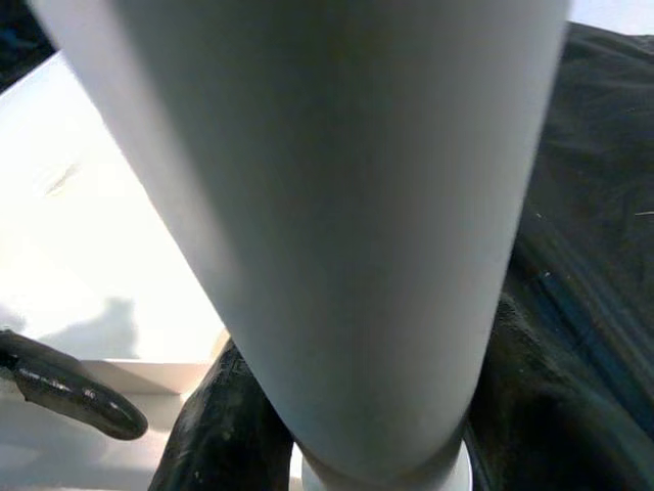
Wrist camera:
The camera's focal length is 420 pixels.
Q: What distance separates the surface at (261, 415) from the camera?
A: 0.061 m
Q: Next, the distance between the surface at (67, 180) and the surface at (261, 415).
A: 0.296 m
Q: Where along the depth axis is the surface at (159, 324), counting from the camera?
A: 0.228 m
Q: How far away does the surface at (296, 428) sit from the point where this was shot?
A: 0.064 m
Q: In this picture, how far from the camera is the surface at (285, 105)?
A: 0.038 m
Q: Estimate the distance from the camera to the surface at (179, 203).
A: 0.049 m
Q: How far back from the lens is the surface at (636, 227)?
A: 0.251 m
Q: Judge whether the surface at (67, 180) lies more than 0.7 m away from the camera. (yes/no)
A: no
